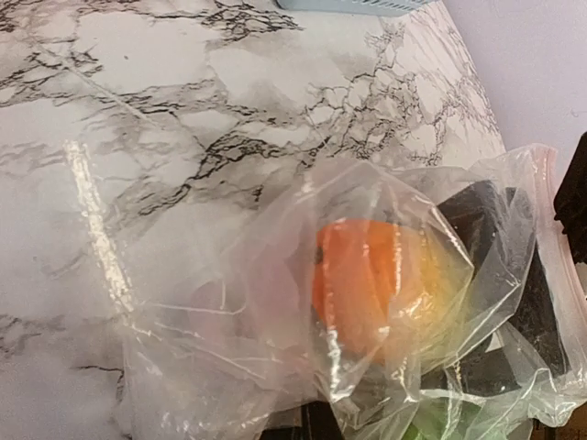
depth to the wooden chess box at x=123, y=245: Not found
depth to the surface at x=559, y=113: 0.453 m
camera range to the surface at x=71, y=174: 0.078 m
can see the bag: Yes
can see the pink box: No
